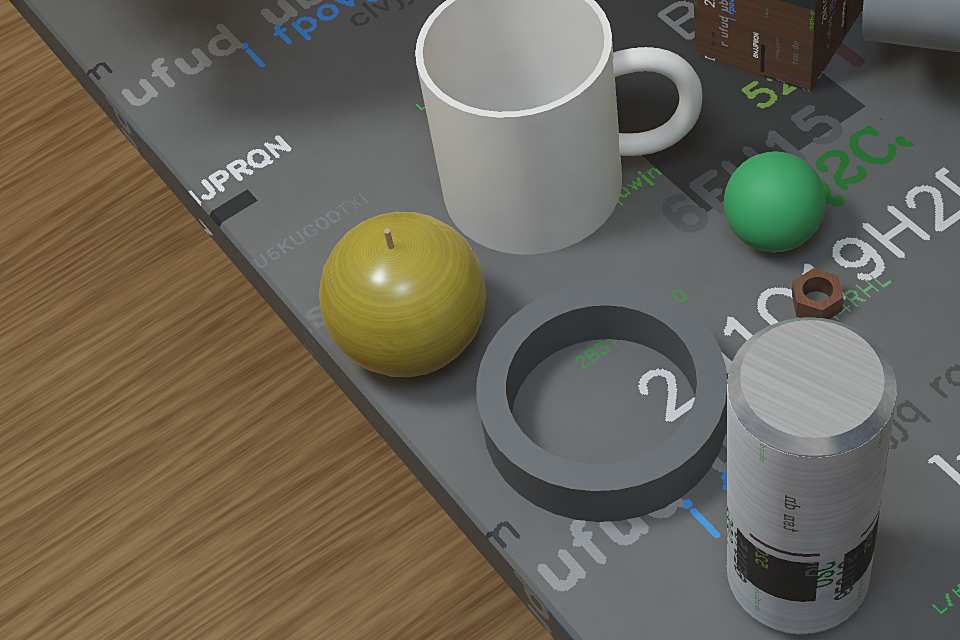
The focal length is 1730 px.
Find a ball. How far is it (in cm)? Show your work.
Pixel: (774, 201)
Edge pixels: (724, 201), (825, 201)
Apparent size = 825 - 724 = 101 px
Actual size ≈ 4.2 cm
Depth = focal length · actual size / apparent size = 1730 · 4.2 / 101 = 71.9 cm
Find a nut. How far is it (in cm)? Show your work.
Pixel: (817, 284)
Edge pixels: (792, 293), (842, 293)
Apparent size = 842 - 792 = 50 px
Actual size ≈ 2.0 cm
Depth = focal length · actual size / apparent size = 1730 · 2.0 / 50 = 69.2 cm
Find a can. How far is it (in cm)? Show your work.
Pixel: (805, 471)
Edge pixels: (727, 476), (884, 476)
Apparent size = 884 - 727 = 157 px
Actual size ≈ 5.1 cm
Depth = focal length · actual size / apparent size = 1730 · 5.1 / 157 = 56.2 cm
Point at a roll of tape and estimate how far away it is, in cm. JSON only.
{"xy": [600, 321], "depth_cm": 71.9}
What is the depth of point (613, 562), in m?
0.667
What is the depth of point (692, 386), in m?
0.708
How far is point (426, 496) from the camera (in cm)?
177.3
